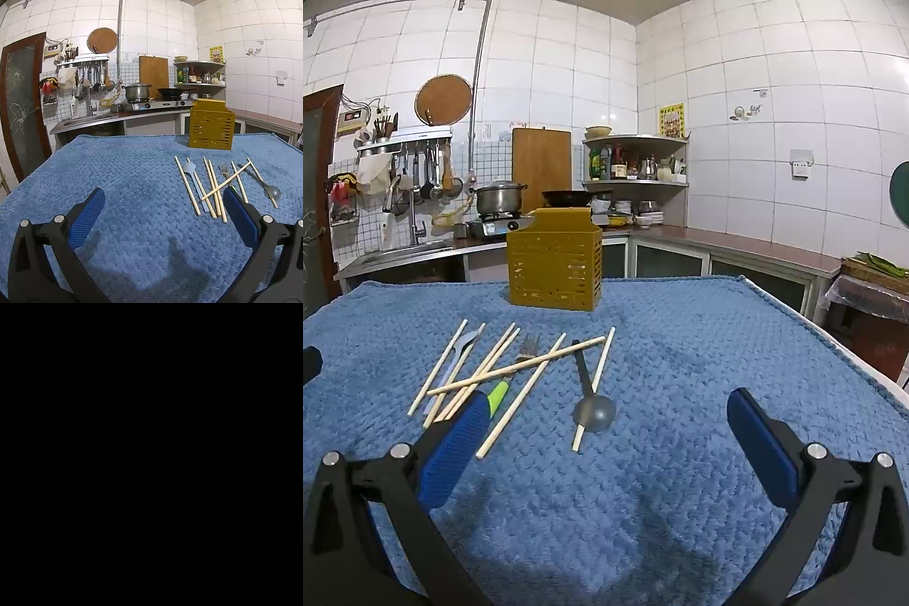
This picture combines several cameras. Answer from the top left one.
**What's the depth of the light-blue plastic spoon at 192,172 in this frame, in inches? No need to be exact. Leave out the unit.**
13

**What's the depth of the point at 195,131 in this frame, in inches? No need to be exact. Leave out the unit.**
18

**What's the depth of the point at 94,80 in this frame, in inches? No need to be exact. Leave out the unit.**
54

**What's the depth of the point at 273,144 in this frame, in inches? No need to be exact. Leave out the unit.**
18

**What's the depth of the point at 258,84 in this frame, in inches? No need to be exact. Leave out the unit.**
50

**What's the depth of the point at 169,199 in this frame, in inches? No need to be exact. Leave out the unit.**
10

